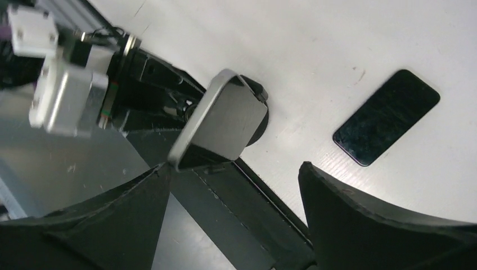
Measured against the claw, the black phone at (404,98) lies right.
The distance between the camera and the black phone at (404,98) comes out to 35 centimeters.
